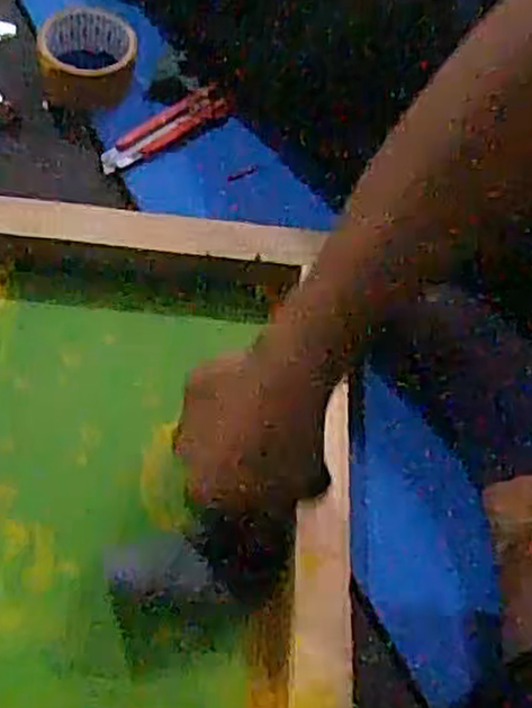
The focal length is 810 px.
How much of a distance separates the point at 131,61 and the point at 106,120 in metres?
0.063

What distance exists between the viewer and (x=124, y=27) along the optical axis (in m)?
0.674

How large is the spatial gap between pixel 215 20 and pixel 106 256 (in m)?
0.229

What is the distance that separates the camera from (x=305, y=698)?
490mm

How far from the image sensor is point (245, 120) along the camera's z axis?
0.726m

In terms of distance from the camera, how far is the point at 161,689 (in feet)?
1.618

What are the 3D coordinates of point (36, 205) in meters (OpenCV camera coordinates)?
(-0.178, -0.116, 0.606)

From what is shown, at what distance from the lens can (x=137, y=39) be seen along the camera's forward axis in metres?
0.682

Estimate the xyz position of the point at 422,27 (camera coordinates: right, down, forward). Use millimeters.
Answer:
(120, -256, 620)

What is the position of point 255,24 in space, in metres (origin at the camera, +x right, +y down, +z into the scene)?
(-0.010, -0.281, 0.665)

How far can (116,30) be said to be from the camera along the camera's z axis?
681 millimetres

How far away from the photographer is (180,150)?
0.721 m

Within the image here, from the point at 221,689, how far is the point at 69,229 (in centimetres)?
33.4

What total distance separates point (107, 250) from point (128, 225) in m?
0.025

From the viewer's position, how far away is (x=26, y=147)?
0.727 meters

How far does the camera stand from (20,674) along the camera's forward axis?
0.498 metres
